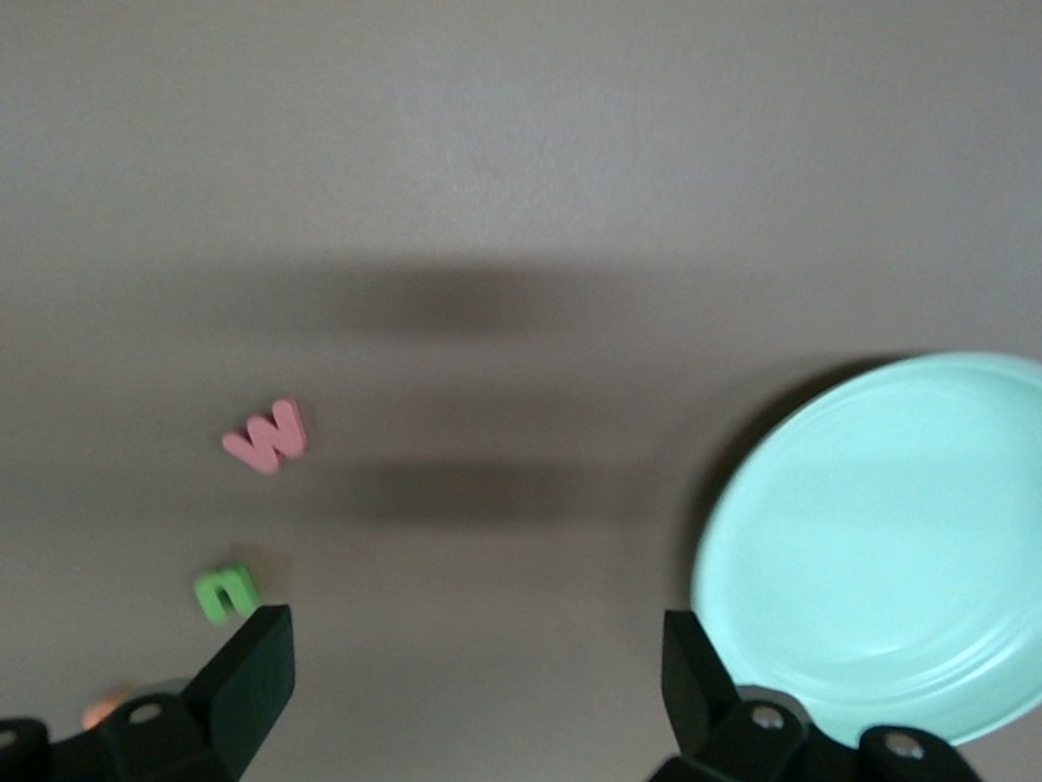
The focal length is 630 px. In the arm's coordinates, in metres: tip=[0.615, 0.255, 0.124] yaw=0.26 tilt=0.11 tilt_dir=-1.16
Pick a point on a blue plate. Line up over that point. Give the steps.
Blue plate: pixel (866, 585)
Going straight down, the gripper lands at: (493, 462)
Error right in the image ≈ 0.178 m
Error up in the image ≈ -0.066 m
Image right, in the arm's axes = (cos(yaw), sin(yaw)) = (cos(0.26), sin(0.26)) = (0.966, 0.257)
Image up, in the arm's axes = (-sin(yaw), cos(yaw)) = (-0.257, 0.966)
Move = error right × image right + error up × image up = 0.178 × (0.966, 0.257) + (-0.066) × (-0.257, 0.966) = (0.189, -0.018) m
Target = tip + move = (0.615, 0.255) + (0.189, -0.018) = (0.804, 0.237) m
Distance to move = √(0.189² + (-0.018)²) = 0.190 m
Lined up before moving (within 0.02 m)? 0.190 ≥ 0.02, so no
